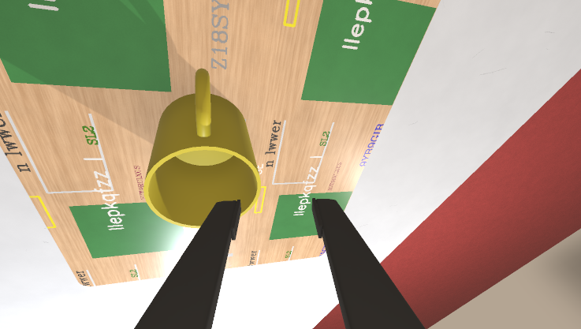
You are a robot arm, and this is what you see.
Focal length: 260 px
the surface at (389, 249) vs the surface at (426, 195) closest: The surface at (426, 195).
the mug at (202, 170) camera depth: 10.8 inches.
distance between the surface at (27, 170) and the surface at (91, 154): 2.3 inches.
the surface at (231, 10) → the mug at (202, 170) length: 6.1 inches.
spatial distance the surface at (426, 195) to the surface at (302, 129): 11.0 inches.
